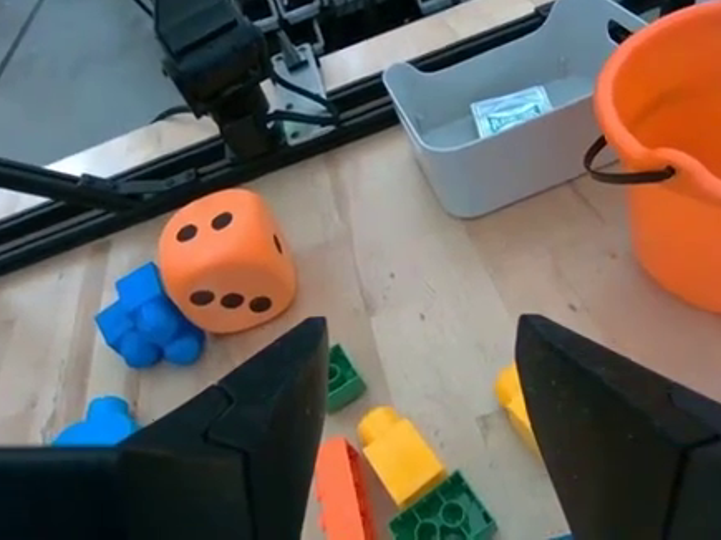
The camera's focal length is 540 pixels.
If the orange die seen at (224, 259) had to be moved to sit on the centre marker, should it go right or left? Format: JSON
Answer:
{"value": "right"}
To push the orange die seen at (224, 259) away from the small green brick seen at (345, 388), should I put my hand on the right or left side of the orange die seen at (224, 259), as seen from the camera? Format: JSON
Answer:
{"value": "right"}
